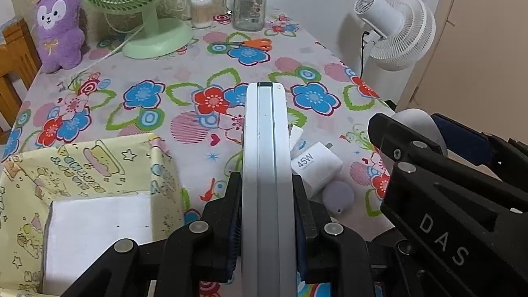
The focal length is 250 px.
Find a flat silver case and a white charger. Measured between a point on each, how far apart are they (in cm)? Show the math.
Flat silver case: pixel (268, 197), depth ≈ 9.1 cm
White charger: pixel (317, 165), depth ≈ 27.6 cm
Offset in the image plane ≈ 6.6 cm
Depth offset = 27.6 - 9.1 = 18.5 cm
Distance = √(offset in the image plane² + depth offset²) = √(6.6² + 18.5²) = 19.6 cm
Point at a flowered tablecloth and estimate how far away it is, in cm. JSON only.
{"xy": [180, 61], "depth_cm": 46.3}
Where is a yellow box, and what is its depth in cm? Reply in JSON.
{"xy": [100, 165], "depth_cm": 20.2}
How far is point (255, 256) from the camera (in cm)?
7.6
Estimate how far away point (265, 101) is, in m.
0.12
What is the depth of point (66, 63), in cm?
42.8
